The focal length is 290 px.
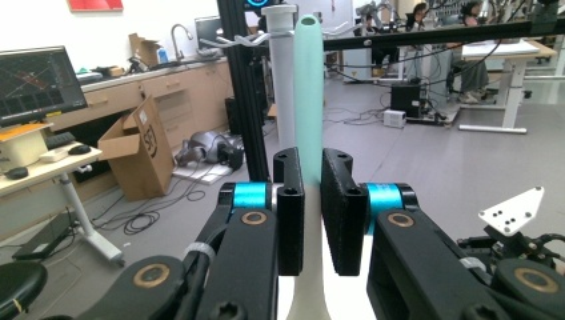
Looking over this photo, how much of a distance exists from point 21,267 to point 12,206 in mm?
717

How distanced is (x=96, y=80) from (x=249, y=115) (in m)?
1.697

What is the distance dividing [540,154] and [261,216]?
2900 millimetres

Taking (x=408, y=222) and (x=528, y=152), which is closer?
(x=408, y=222)

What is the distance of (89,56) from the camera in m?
2.425

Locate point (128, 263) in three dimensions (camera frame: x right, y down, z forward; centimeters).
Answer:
(-82.1, 55.0, 153.2)

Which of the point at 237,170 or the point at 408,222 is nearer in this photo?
the point at 408,222

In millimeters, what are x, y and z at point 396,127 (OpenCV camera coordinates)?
(1196, -345, 3039)

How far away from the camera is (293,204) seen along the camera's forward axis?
78 millimetres

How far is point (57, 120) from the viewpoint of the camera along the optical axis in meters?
1.967

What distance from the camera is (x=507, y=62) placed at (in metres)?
2.861

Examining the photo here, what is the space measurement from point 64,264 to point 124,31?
2.038 metres

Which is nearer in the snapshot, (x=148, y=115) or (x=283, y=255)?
(x=283, y=255)

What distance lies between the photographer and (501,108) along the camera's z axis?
3.182m

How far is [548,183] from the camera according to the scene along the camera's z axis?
182.2 cm

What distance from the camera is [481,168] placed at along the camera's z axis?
2.080m

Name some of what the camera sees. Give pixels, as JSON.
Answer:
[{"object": "handle", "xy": [308, 86]}]

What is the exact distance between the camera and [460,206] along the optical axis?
171.1cm
